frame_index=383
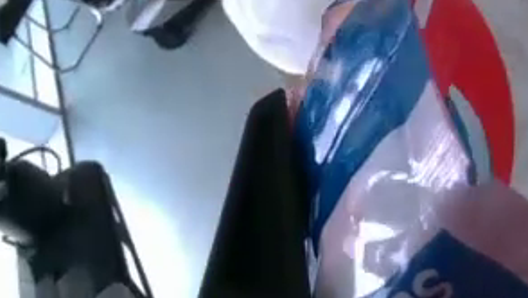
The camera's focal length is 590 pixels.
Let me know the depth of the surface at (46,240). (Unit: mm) Approx. 667 millimetres
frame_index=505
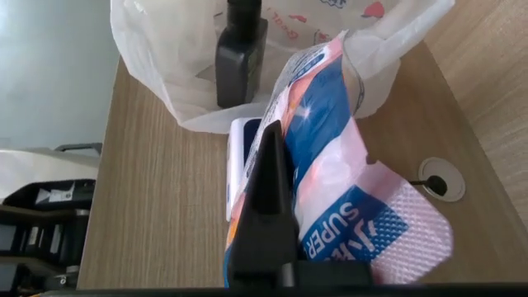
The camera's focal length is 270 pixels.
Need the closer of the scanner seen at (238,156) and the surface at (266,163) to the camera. The surface at (266,163)
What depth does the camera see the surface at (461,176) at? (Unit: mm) Approx. 330 millimetres
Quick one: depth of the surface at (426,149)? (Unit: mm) Approx. 344 millimetres
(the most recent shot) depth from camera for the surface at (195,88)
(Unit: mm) Approx. 333 millimetres
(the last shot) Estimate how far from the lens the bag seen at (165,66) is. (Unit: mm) Approx. 300 millimetres
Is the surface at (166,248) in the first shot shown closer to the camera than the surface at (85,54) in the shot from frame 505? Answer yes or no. No
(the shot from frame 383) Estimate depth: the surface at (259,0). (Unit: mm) Approx. 685 millimetres
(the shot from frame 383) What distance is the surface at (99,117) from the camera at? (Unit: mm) Approx. 2911 millimetres
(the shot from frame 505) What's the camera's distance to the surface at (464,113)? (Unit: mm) Approx. 379 millimetres
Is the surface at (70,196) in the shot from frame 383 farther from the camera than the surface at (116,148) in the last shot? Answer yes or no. Yes
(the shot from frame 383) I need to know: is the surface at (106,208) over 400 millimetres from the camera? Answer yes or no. Yes
